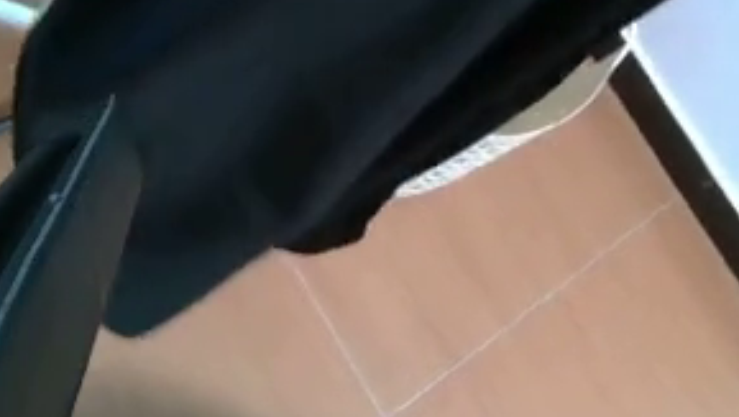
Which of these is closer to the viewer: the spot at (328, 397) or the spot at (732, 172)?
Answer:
The spot at (328, 397)
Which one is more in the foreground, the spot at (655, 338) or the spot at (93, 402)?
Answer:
The spot at (93, 402)
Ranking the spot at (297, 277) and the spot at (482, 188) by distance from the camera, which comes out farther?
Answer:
The spot at (482, 188)
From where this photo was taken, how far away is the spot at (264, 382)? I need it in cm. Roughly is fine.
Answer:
Approximately 121 cm
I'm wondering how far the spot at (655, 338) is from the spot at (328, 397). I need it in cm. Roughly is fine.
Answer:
Approximately 65 cm
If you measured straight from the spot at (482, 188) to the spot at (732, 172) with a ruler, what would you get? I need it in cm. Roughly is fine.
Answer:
Approximately 50 cm
